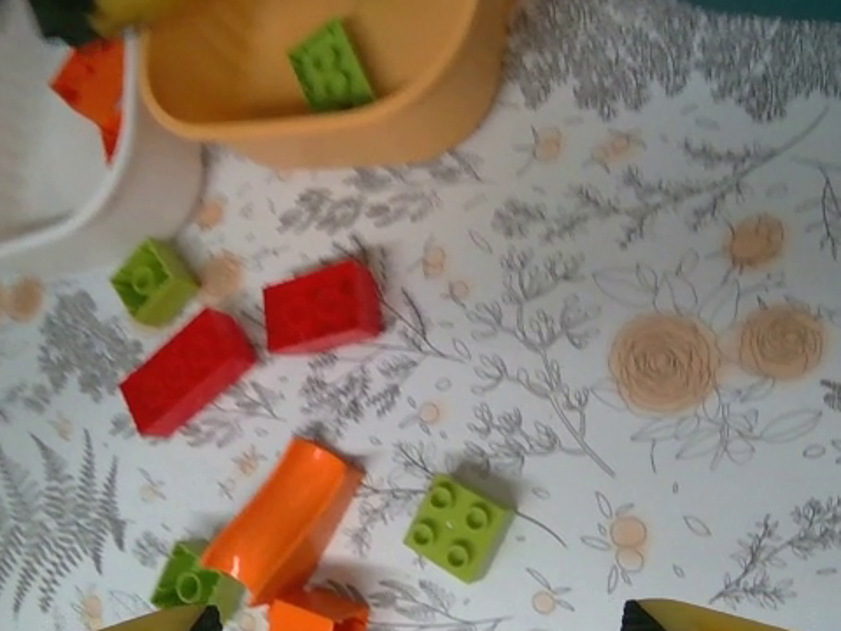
(1) I need the width of the red lego at column 209, row 354. In cm, please. Leave out the unit.
Solution: 3.5
(2) Can you tell me which is farther away, the red lego at column 209, row 354 or the green lego at column 458, row 526?
Solution: red lego
(3) What width must the gripper clear to close on the green lego at column 458, row 526, in cm? Leave out the unit.
Solution: 3.4
(4) Estimate the physical length of the red lego at column 209, row 354 from the picture. In cm, please. Leave out the unit.
Solution: 6.8
